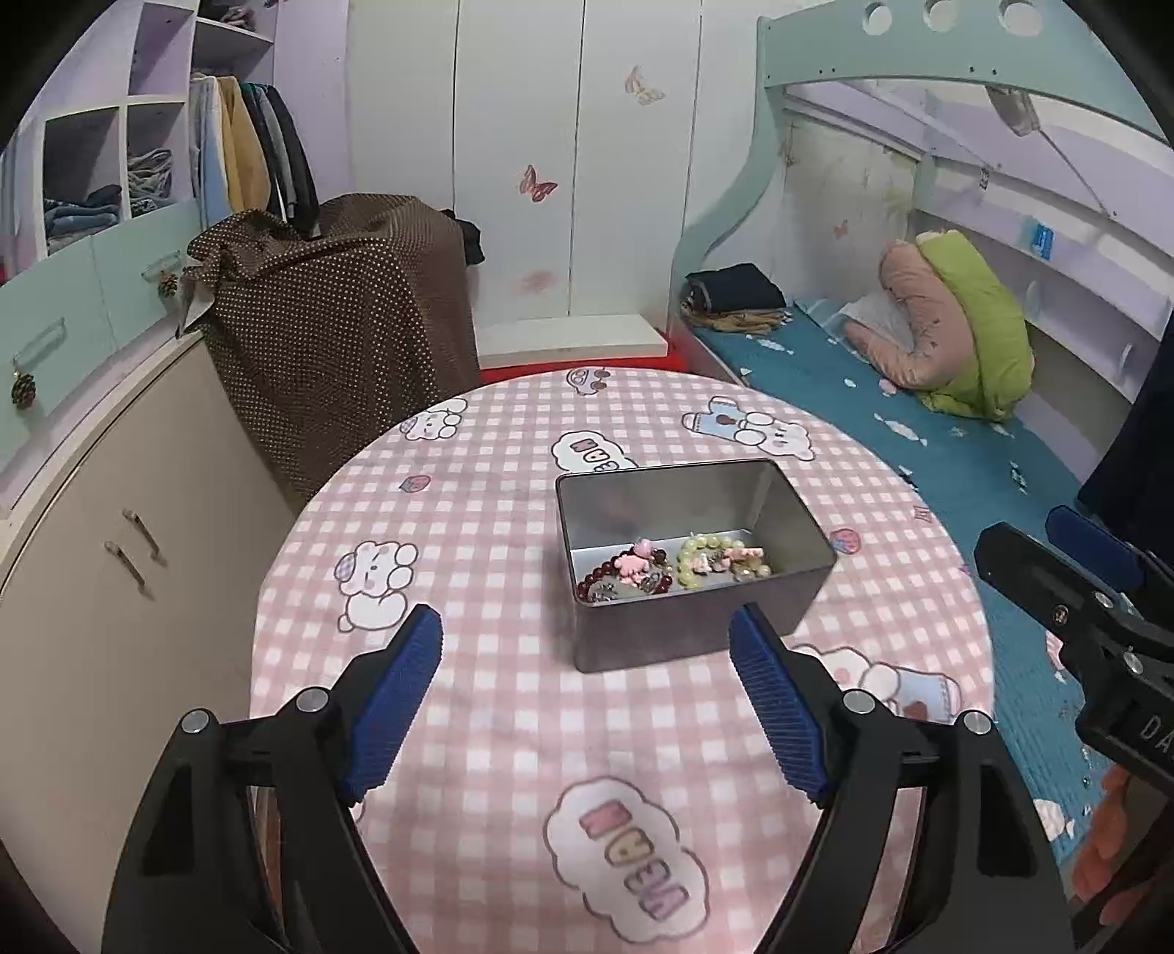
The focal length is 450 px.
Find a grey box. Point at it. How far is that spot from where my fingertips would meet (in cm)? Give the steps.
Where the fingertips would meet: pixel (590, 609), depth ~ 13.1 cm
Grey box: pixel (748, 501), depth ~ 29.8 cm
Ahead = object depth - fingertip depth = 29.8 - 13.1 = 16.7 cm
Right of the fingertips ~ 10.8 cm
Down from the fingertips ~ -2.8 cm
Total distance = sqrt(ahead**2 + right**2 + down**2) = sqrt(16.7**2 + 10.8**2 + (-2.8)**2) = 20.1 cm
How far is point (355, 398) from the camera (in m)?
0.813
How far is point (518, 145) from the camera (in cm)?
113.9
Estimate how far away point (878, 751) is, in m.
0.057
